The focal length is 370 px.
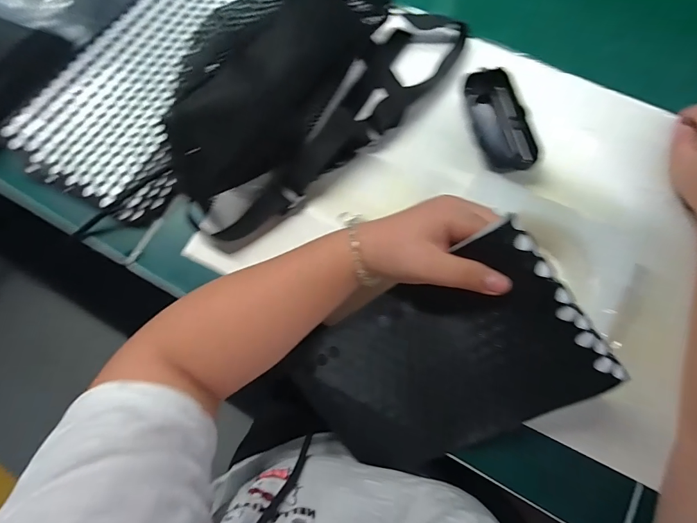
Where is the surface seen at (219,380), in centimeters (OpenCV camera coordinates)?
(-9.8, 9.0, 29.0)

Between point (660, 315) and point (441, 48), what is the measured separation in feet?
1.110

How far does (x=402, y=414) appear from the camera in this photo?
294 millimetres

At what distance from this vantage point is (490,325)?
0.854ft

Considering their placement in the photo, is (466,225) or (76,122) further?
(76,122)

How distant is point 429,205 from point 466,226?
30 millimetres

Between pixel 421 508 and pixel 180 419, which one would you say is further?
pixel 421 508

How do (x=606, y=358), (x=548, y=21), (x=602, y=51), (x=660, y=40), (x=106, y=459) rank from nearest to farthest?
1. (x=106, y=459)
2. (x=606, y=358)
3. (x=660, y=40)
4. (x=602, y=51)
5. (x=548, y=21)

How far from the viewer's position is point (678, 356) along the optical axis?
30.4 centimetres

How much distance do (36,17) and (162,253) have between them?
26.1 cm

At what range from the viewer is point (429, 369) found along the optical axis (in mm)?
283

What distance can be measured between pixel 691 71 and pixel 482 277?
530 millimetres

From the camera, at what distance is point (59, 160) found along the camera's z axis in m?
0.372

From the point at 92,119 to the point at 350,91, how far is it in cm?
25.9

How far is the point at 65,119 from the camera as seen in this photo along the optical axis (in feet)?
1.251

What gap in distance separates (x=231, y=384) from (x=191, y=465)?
0.231 ft

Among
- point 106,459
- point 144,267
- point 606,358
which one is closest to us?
point 106,459

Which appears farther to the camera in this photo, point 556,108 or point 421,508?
point 556,108

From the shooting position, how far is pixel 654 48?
0.550m

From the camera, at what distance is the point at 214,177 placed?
0.360m

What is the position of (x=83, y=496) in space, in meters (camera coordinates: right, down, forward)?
(-0.128, 0.114, 0.188)

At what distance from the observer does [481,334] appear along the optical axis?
0.870ft

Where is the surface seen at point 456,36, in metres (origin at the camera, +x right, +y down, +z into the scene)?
(0.118, -0.245, 0.400)
